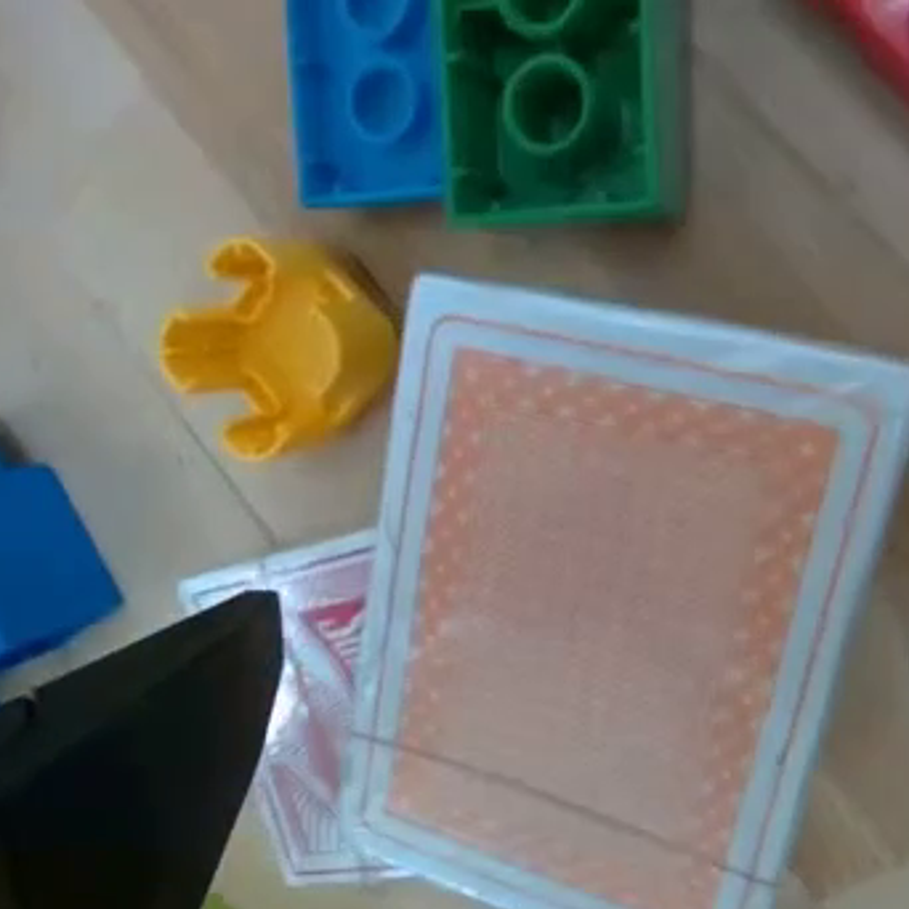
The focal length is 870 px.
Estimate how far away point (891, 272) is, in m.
0.13
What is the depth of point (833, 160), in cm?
12.8
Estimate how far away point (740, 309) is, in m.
0.14
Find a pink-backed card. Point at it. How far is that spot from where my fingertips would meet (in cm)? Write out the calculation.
Where the fingertips would meet: at (605, 629), depth ≈ 10.9 cm
Pink-backed card: at (599, 586), depth ≈ 11.6 cm
Ahead = object depth − fingertip depth = 11.6 − 10.9 = 0.7 cm
Right of the fingertips ≈ 0.0 cm
Down from the fingertips ≈ -0.5 cm
Total distance = √(ahead² + right² + down²) = √(0.7² + 0.0² + (-0.5)²) = 0.9 cm
